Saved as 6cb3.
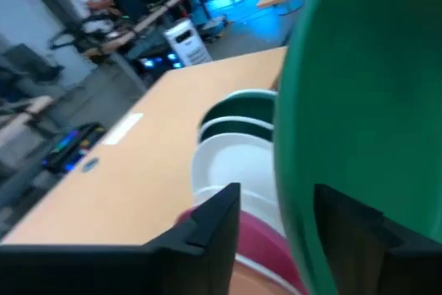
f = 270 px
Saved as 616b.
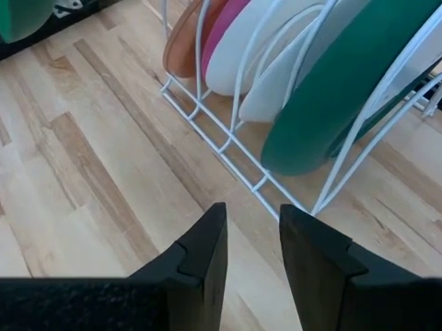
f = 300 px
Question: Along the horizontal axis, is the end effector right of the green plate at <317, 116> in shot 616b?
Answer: No

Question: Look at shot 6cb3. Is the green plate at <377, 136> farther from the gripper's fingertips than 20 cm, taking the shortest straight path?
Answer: No

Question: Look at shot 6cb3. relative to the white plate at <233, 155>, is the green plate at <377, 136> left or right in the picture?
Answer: right

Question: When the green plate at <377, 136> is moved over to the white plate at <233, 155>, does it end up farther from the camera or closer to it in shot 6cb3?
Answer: farther

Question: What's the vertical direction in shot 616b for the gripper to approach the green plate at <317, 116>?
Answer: up

